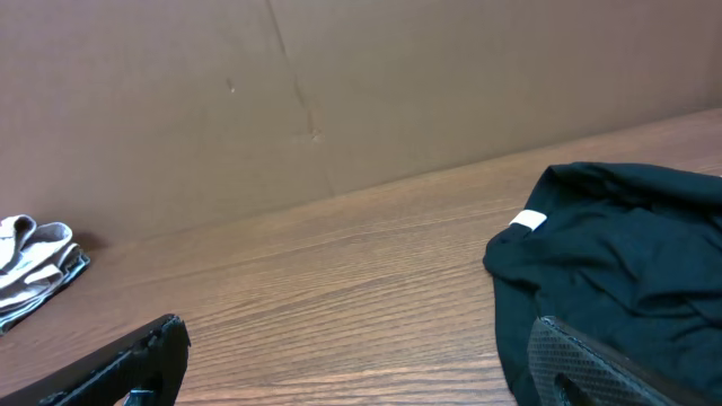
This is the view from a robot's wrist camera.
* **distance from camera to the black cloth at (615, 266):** 288 millimetres
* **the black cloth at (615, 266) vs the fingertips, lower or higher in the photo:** higher
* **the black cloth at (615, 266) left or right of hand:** right
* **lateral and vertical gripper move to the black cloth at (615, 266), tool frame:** right 204 millimetres, then down 96 millimetres
